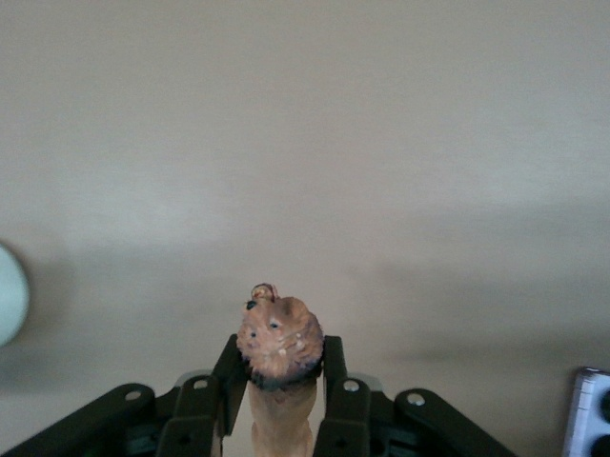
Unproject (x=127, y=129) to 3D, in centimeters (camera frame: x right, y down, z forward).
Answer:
(-16.4, -9.4, 33.3)

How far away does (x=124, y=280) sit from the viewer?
0.340 meters

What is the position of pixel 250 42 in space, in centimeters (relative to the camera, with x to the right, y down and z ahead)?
(-5.0, -16.6, 31.9)

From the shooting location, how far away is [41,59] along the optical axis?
337 millimetres

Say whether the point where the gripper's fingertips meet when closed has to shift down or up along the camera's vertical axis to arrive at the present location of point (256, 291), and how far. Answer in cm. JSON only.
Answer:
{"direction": "up", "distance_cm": 4.0}

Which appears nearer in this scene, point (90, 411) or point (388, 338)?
point (90, 411)

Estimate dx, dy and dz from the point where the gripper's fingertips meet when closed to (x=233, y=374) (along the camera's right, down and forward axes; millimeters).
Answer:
(-16, -12, -33)

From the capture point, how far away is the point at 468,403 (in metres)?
0.317

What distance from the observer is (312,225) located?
1.057ft

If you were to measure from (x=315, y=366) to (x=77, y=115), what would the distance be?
1.099 ft

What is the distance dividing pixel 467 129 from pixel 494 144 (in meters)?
0.025

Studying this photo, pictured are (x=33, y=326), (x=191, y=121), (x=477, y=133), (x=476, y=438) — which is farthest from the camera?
(x=33, y=326)

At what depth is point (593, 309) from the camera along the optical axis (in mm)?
305

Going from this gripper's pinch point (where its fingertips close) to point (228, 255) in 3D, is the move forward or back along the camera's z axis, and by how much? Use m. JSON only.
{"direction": "forward", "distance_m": 0.166}

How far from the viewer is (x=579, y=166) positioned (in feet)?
0.986

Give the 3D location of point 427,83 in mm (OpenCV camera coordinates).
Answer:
(100, -125, 308)

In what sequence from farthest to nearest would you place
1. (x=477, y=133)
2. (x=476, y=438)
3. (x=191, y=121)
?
(x=191, y=121) > (x=477, y=133) > (x=476, y=438)

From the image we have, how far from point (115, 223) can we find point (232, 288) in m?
0.124

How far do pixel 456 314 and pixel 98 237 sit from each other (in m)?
0.328

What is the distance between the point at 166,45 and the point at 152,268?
20.0 centimetres

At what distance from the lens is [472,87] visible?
12.00 inches

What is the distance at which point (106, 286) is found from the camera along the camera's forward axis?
34.2 centimetres

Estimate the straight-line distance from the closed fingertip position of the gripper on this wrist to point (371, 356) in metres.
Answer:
0.178

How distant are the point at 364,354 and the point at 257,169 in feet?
0.614

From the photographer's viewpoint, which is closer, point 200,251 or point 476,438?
point 476,438

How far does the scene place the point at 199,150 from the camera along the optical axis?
0.328m

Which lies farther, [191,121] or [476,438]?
[191,121]
